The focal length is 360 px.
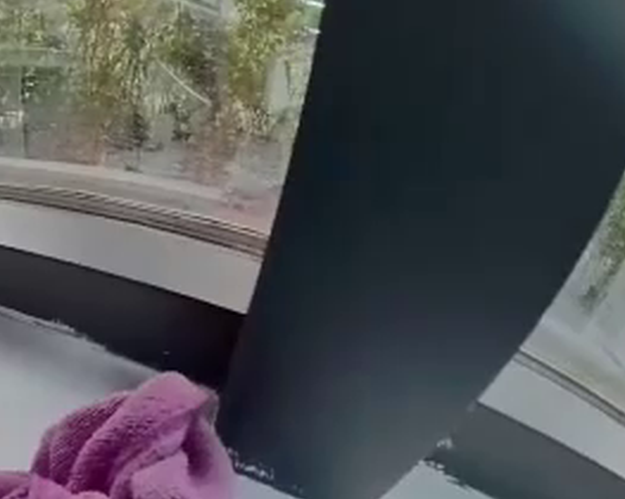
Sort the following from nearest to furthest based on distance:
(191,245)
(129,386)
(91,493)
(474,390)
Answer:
(91,493), (474,390), (129,386), (191,245)

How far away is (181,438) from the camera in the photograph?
9.3 cm

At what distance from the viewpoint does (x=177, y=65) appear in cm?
22.1

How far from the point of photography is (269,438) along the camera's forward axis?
129mm

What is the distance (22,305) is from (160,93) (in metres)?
0.164

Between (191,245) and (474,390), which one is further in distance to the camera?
(191,245)

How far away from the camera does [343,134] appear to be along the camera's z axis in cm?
9.4

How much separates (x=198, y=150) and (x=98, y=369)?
0.154 m

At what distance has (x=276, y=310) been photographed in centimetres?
11.1

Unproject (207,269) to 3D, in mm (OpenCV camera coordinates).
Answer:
(-55, 9, 197)

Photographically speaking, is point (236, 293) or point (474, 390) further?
point (236, 293)

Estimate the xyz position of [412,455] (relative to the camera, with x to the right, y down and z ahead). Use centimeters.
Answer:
(4.1, 6.9, 12.4)

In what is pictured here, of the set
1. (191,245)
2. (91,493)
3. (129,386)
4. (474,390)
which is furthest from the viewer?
(191,245)

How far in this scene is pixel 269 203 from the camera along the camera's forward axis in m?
0.242

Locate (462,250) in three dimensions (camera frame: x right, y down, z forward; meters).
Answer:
(0.038, -0.001, 0.101)

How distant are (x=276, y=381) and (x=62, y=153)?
0.242m

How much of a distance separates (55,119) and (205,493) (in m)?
0.275

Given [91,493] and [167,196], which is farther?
[167,196]

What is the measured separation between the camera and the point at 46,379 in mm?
143

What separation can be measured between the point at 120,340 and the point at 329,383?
12.5 centimetres

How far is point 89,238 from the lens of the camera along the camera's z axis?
0.630 ft

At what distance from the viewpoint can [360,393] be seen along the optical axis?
11.8cm

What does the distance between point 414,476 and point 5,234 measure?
0.912ft
